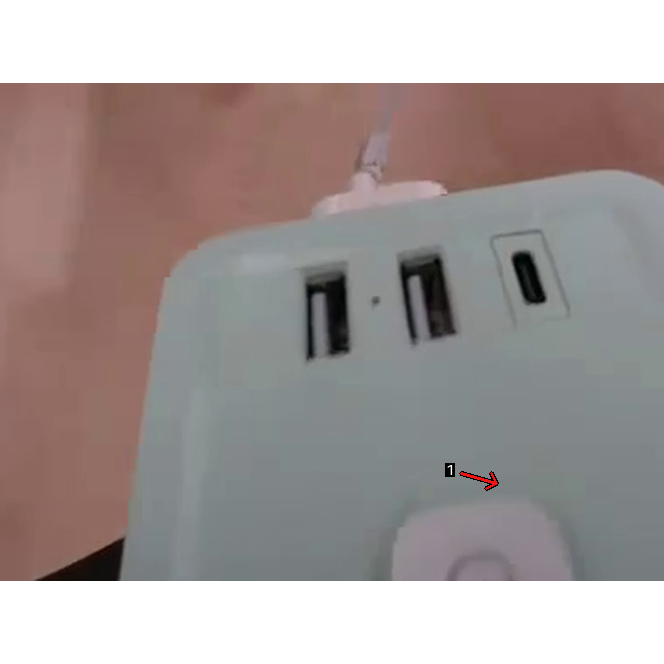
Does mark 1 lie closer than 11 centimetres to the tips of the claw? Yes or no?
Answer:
yes
